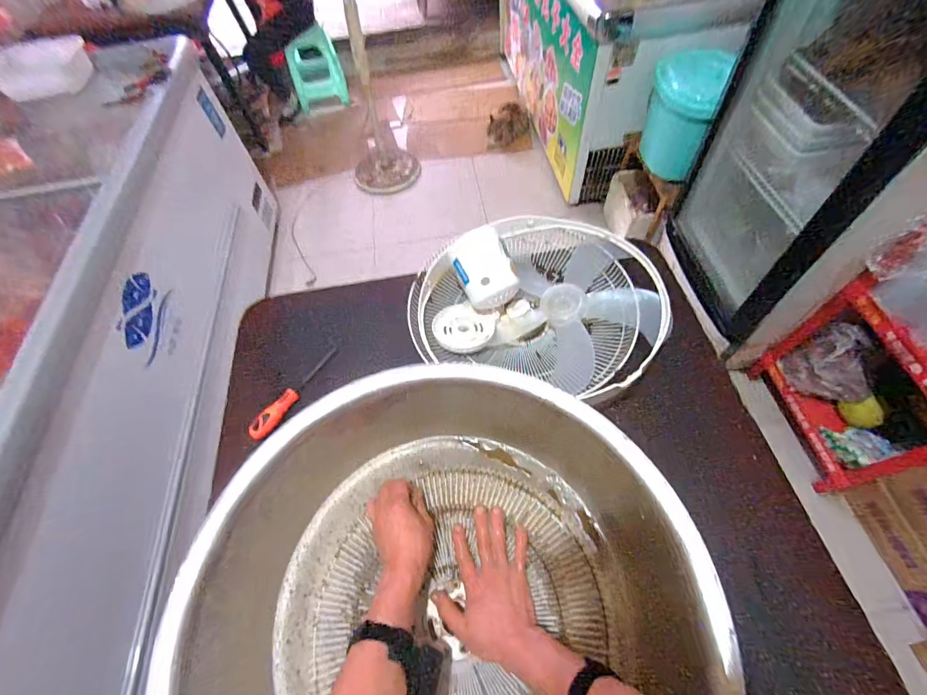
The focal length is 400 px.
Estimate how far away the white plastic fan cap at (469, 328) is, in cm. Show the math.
Opposite edges: (431, 328), (495, 328)
True span: about 13.0 cm
Apparent span = 495 - 431 = 64 px
Distance = focal length * true span / apparent span = 400 * 13.0 / 64 = 81.2 cm
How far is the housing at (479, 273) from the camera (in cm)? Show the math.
Opposite edges: (466, 232), (502, 307)
True span: about 16.6 cm
Apparent span = sqrt((502 - 466)^2 + (307 - 232)^2) = 83 px
Distance = focal length * true span / apparent span = 400 * 16.6 / 83 = 80.0 cm
